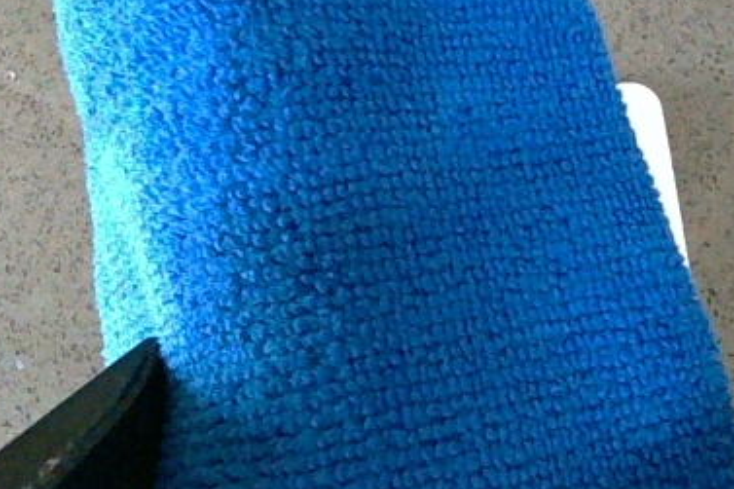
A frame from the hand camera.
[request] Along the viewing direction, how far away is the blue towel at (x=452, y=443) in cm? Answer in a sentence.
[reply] Seen from the camera, the blue towel lies at a depth of 9cm.
